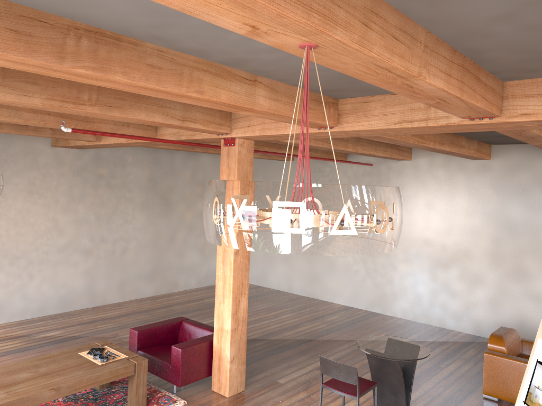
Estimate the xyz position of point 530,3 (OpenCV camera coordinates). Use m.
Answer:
(1.15, -0.79, 2.08)

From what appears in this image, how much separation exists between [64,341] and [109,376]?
2847mm

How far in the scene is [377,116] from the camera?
167 inches

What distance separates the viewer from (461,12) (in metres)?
2.21

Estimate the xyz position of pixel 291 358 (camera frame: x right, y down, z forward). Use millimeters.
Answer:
(307, 2605, 6880)

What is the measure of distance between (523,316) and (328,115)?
5.82 m

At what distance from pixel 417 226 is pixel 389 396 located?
480 centimetres

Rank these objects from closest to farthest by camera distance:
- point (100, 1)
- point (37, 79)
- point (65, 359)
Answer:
point (100, 1) → point (37, 79) → point (65, 359)

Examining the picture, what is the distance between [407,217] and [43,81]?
23.7 ft

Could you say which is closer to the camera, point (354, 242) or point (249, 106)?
point (354, 242)

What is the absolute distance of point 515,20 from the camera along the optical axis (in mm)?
2290

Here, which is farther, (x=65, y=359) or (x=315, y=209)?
(x=65, y=359)

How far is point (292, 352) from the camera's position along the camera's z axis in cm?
714

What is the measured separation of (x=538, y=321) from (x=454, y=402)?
302 cm

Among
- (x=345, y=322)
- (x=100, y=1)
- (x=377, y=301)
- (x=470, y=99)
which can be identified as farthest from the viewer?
(x=377, y=301)

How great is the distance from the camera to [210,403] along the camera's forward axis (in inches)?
213

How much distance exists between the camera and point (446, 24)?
2.38m

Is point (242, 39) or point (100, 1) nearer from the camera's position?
point (100, 1)

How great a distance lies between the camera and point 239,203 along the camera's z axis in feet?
5.28

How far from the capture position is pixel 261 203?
1.57m

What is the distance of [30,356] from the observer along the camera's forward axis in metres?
6.59

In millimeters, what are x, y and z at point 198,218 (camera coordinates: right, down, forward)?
(-1729, 892, 11224)

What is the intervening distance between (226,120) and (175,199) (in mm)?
5643
